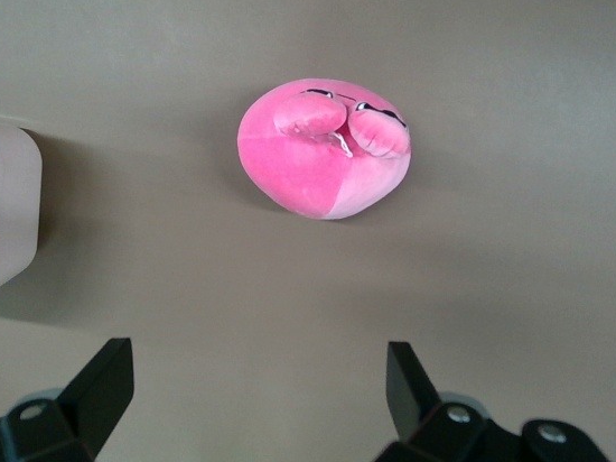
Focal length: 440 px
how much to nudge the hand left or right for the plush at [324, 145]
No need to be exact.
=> right by 0.04 metres
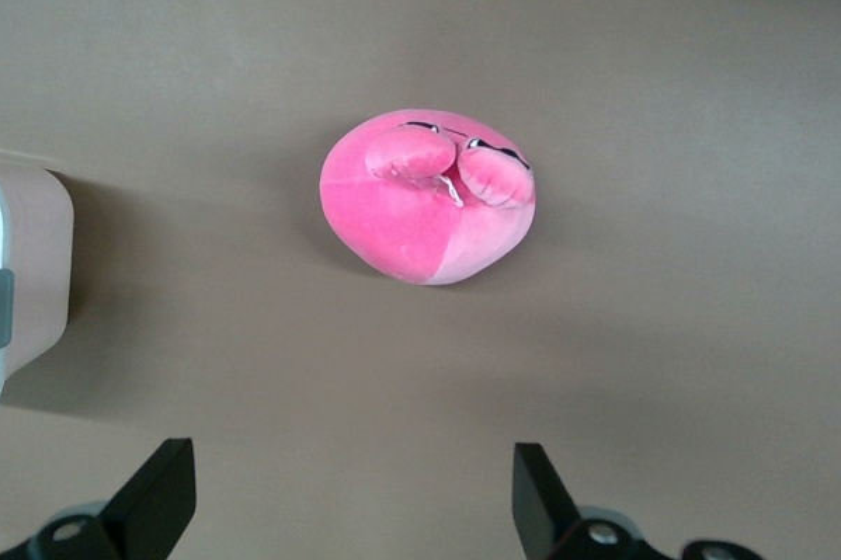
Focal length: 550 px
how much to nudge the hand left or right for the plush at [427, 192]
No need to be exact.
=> right by 0.04 metres
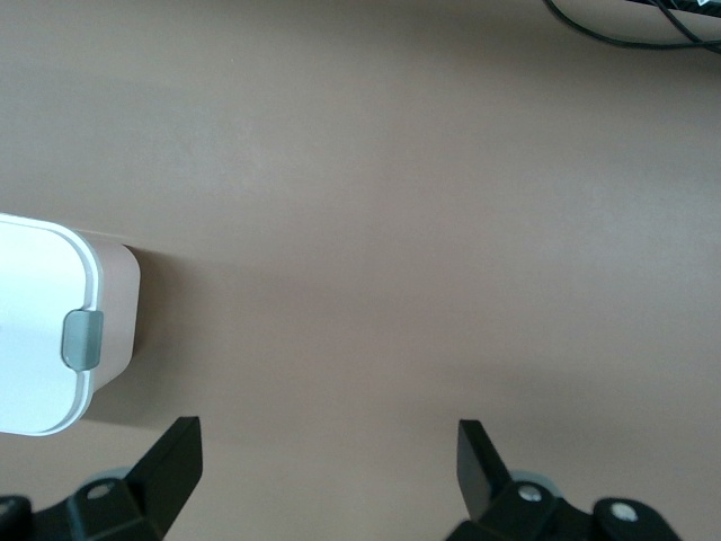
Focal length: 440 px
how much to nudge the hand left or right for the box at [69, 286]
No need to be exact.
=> left by 0.30 metres
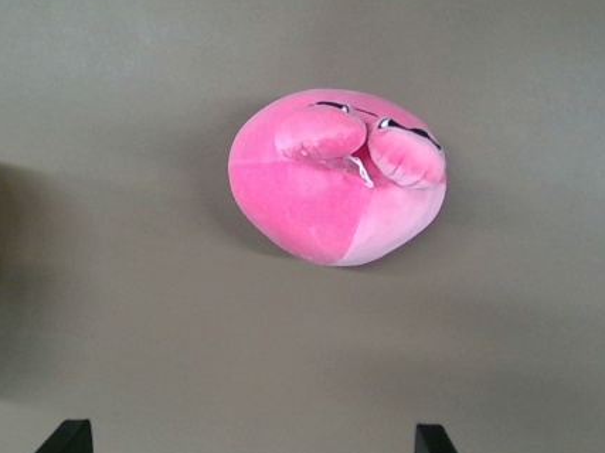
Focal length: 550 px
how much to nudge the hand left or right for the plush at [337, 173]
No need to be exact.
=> right by 0.04 metres
